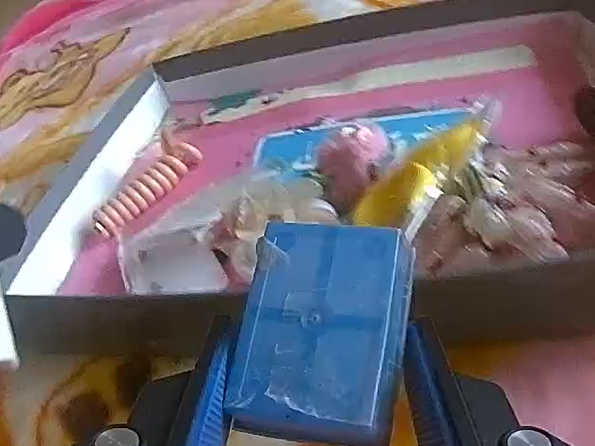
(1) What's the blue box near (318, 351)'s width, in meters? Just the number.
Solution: 0.030
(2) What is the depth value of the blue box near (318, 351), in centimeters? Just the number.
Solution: 10.2
